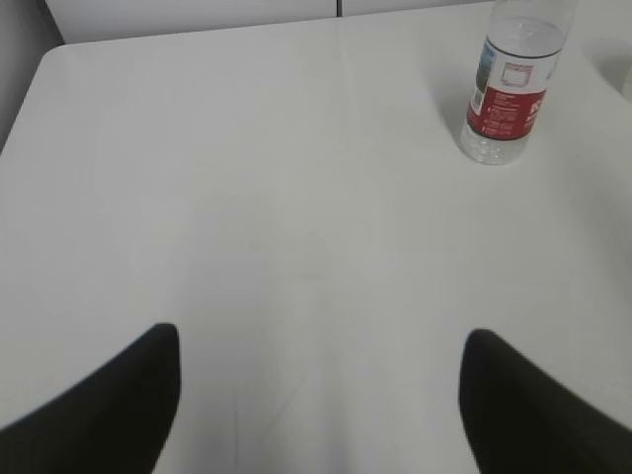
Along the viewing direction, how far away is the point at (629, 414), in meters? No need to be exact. 0.32
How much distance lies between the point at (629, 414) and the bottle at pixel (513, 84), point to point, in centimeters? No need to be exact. 26
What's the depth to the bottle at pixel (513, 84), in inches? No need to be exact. 16
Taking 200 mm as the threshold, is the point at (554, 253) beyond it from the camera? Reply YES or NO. YES
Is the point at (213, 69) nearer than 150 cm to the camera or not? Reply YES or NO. YES
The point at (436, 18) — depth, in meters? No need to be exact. 0.67
